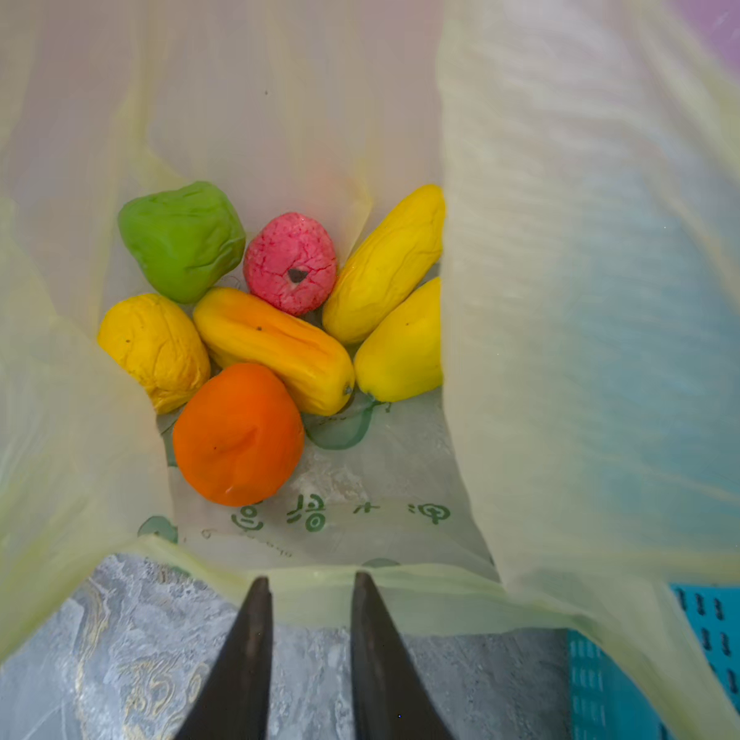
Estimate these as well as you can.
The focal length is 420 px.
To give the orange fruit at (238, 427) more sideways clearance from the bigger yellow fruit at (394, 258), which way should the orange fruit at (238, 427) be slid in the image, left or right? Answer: Left.
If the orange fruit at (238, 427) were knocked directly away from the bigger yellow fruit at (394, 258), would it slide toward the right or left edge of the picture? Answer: Left.
